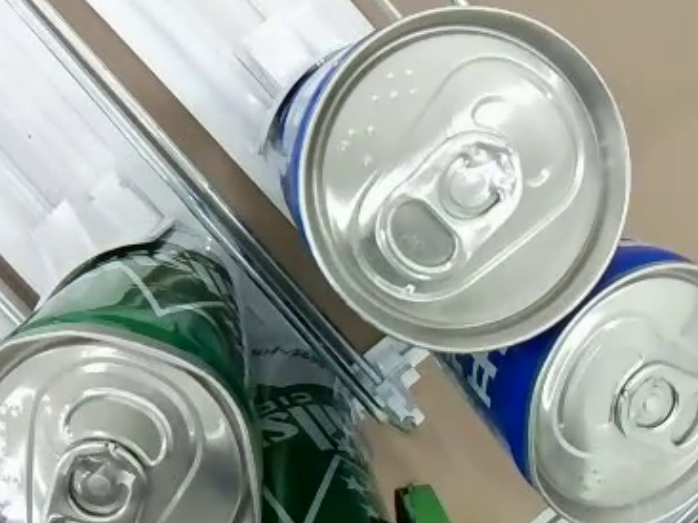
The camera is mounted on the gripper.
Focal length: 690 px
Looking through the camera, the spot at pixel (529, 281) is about 10.1 cm away.
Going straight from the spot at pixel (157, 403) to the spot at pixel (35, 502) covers 2.6 cm.
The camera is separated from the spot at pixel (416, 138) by 9.6 cm.
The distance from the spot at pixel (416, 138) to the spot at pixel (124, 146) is 14.7 cm.
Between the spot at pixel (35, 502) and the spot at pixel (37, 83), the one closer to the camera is the spot at pixel (35, 502).
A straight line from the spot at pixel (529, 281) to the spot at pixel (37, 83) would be 17.7 cm long.
